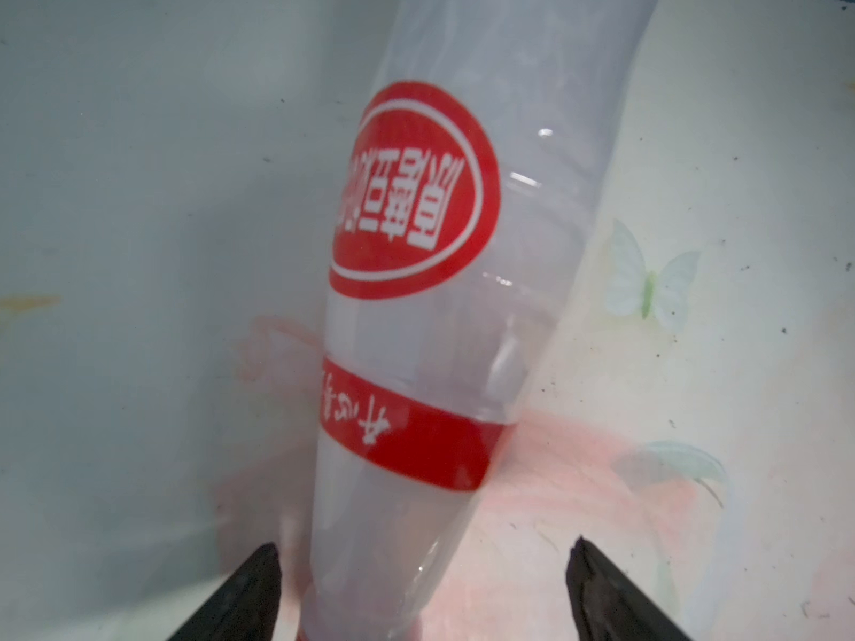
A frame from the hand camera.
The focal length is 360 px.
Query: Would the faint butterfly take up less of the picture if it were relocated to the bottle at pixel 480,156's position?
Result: No
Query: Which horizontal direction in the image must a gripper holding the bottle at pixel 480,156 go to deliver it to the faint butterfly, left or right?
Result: Right
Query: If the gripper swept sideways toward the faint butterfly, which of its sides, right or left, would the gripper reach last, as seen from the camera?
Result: Right
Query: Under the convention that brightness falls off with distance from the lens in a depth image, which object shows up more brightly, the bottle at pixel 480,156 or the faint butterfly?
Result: The bottle
